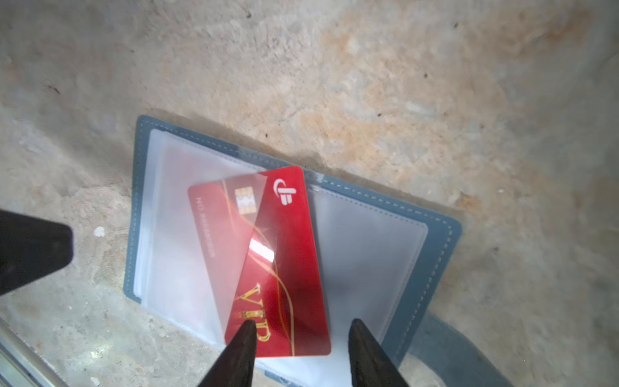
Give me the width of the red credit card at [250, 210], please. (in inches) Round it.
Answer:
Approximately 2 in.
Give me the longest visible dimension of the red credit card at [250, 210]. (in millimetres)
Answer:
Around 85 mm long.
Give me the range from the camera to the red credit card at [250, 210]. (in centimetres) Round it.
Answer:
Depth: 10 cm.
